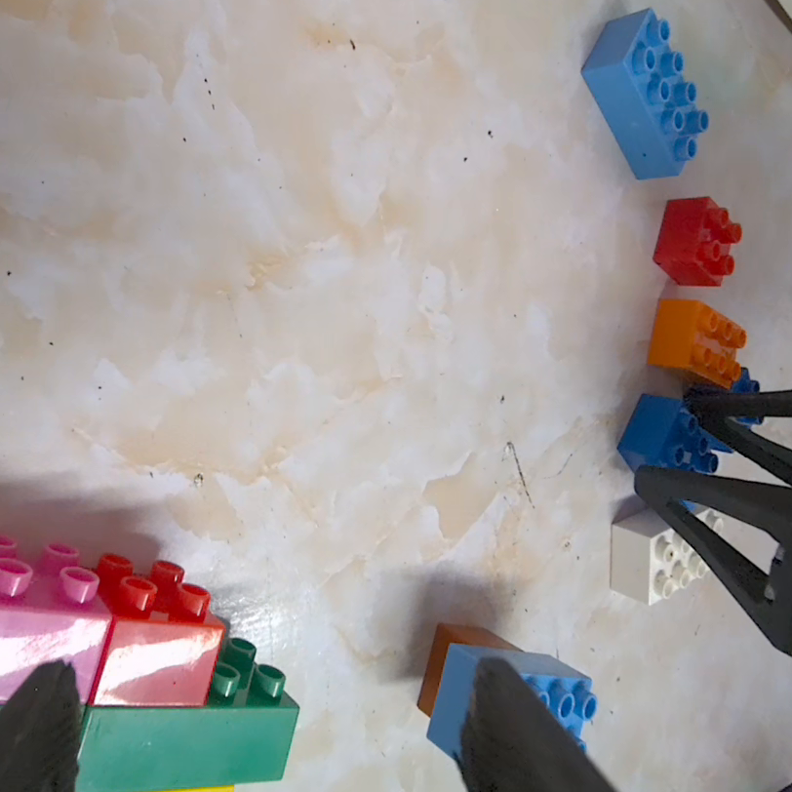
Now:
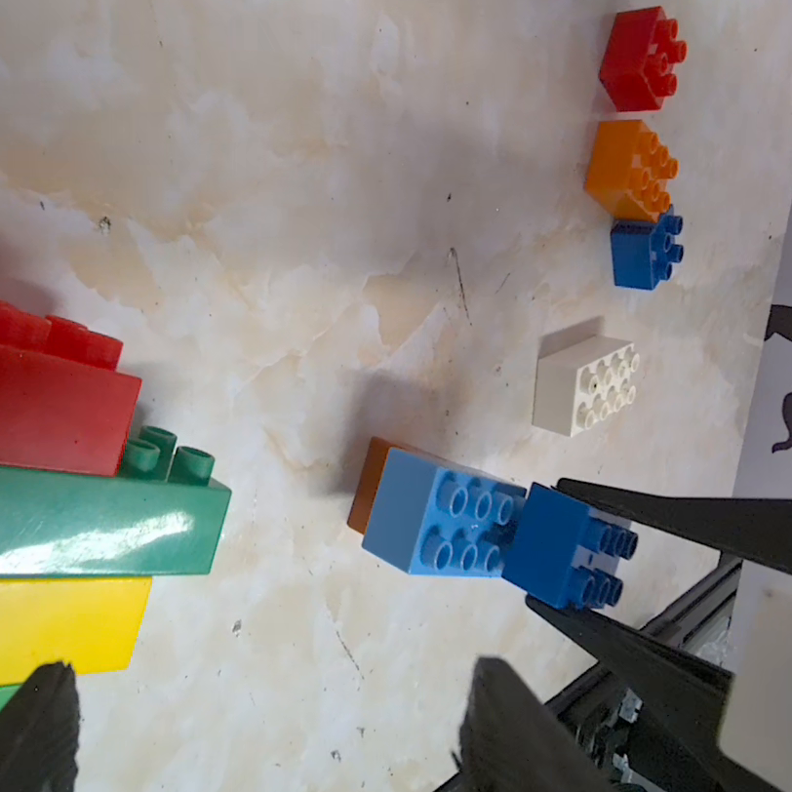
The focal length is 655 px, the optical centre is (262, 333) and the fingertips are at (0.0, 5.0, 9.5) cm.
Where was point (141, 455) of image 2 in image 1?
[225, 684]
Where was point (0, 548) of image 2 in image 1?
[119, 771]
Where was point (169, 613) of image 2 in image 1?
out of view
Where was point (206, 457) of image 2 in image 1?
[278, 676]
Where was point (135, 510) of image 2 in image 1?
[220, 731]
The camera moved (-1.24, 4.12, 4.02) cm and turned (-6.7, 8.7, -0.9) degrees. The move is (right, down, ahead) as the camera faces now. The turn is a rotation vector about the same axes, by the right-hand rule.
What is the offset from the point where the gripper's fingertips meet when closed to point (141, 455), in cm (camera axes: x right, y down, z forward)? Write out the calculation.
In image 1: (225, 684)
Lens distortion: small, but non-square pixels can throw off triangulation
Depth by eye ≈ 13.5 cm
Right of the camera = (x − centre x) × depth / focal length = (141 − 262) × 13.5 / 655 = -2.5 cm
Down from the camera = (y − centre y) × depth / focal length = (455 − 333) × 13.5 / 655 = 2.5 cm
From the fingertips = (right, down, depth) − fingertips = (-2.5, 2.5, 13.5) − (0.0, 5.0, 9.5) = (-2.5, -2.5, 4.0) cm
Is that point where the fingertips would close? no
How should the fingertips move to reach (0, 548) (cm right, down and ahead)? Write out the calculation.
In image 1: (119, 771)
Lens distortion: small, but non-square pixels can throw off triangulation
Depth by eye ≈ 11.4 cm
Right of the camera ≈ -4.6 cm
Down from the camera ≈ 3.5 cm
From the fingertips = (right, down, depth) − fingertips = (-4.6, 3.5, 11.4) − (0.0, 5.0, 9.5) = (-4.6, -1.5, 1.9) cm
Is that point where the fingertips would close? no
